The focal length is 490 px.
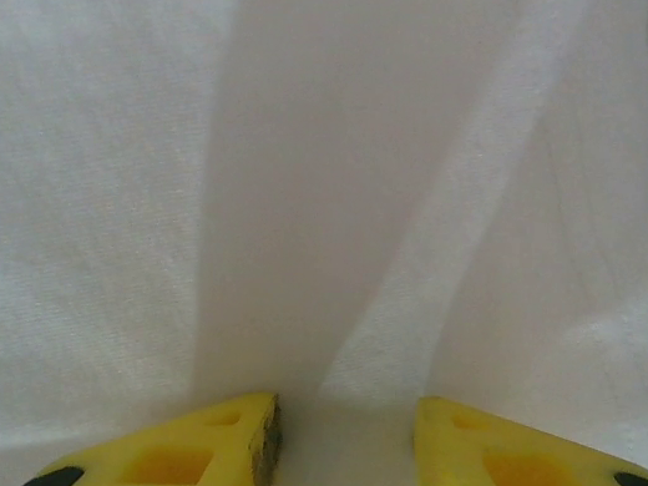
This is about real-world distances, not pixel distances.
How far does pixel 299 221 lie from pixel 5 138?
46mm

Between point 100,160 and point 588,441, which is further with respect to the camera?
point 588,441

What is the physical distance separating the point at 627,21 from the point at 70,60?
97 millimetres

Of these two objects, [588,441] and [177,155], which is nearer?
[177,155]

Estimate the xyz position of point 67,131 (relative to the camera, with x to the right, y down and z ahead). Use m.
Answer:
(-0.039, -0.017, 0.076)

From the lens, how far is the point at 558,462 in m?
0.066

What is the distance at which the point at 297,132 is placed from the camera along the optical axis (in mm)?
82

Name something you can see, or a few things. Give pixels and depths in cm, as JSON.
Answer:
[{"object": "cloth", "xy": [443, 193], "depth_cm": 9.0}]

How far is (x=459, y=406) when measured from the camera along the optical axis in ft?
0.275

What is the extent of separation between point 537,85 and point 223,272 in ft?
0.217

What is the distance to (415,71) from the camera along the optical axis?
84 millimetres

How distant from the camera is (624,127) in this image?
0.094 metres

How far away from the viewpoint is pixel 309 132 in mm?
83

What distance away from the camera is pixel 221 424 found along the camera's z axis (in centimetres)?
7.9

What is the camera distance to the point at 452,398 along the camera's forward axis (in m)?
0.101

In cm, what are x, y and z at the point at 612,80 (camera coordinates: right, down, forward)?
(5.5, -3.1, 9.1)

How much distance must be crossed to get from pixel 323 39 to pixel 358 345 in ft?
0.181
